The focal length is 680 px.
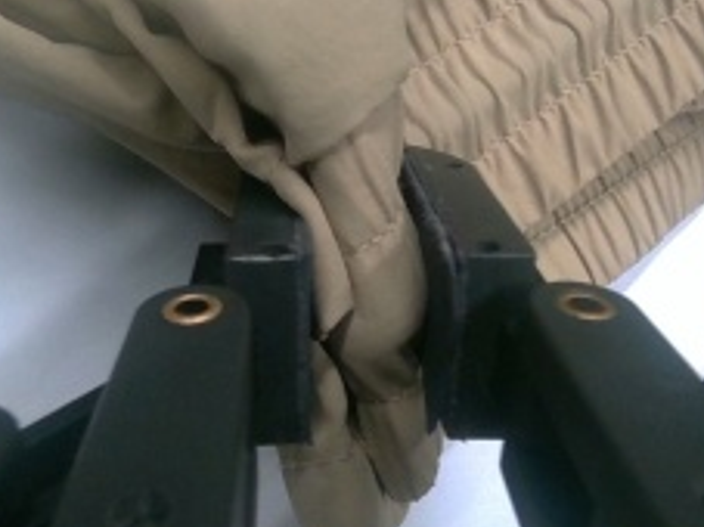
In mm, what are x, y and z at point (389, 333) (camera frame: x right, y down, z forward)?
(5, 10, 97)

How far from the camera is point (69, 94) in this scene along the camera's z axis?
0.10 m

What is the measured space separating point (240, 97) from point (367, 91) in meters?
0.02

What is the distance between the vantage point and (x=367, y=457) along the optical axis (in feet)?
0.35

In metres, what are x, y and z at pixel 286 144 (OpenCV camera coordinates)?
(-0.009, -0.016, 0.090)

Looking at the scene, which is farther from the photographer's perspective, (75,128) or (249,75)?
(75,128)

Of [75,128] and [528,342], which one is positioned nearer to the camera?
[528,342]

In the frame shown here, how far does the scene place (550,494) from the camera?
0.249 feet

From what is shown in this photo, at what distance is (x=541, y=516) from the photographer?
3.09 inches

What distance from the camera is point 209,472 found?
5.6 cm

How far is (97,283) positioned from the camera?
11.8 cm

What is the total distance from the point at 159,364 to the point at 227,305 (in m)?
0.01

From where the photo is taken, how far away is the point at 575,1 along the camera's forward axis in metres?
0.15

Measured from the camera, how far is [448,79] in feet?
0.46

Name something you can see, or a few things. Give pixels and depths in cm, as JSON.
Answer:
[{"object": "tan garment", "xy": [590, 4], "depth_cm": 15.5}]

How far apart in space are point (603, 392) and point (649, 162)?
127 mm

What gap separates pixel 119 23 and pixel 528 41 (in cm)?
9.3
